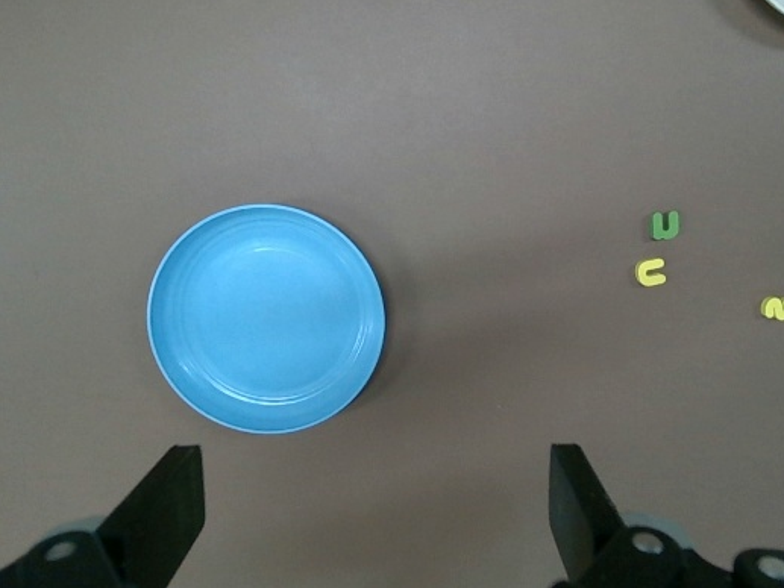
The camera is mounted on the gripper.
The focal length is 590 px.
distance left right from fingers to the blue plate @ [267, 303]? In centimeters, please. That's 11.8 centimeters to the left.
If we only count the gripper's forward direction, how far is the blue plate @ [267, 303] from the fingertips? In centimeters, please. 34.3 centimeters along the approach axis.
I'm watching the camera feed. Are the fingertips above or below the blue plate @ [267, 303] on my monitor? In the camera image, the fingertips are below the blue plate @ [267, 303].
